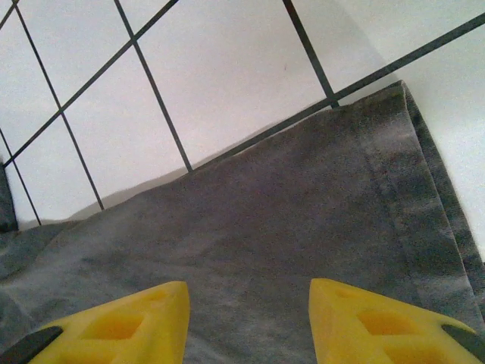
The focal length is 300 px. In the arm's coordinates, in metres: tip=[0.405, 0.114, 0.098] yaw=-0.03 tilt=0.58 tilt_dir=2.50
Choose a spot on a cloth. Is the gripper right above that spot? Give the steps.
Cloth: at (341, 197)
Spot straight below the gripper: (318, 227)
Offset right in the image ≈ 0.012 m
Offset up in the image ≈ 0.017 m
Image right, in the arm's axes = (cos(yaw), sin(yaw)) = (cos(-0.03), sin(-0.03)) = (1.000, -0.030)
Image up, in the arm's axes = (-sin(yaw), cos(yaw)) = (0.030, 1.000)
Move = offset right × image right + offset up × image up = 0.012 × (1.000, -0.030) + 0.017 × (0.030, 1.000) = (0.013, 0.017) m
Goal = tip + move = (0.405, 0.114) + (0.013, 0.017) = (0.418, 0.131) m
Length of the move = √(0.013² + 0.017²) = 0.021 m
Lined up (within 0.02 m)? 0.021 ≥ 0.02, so no
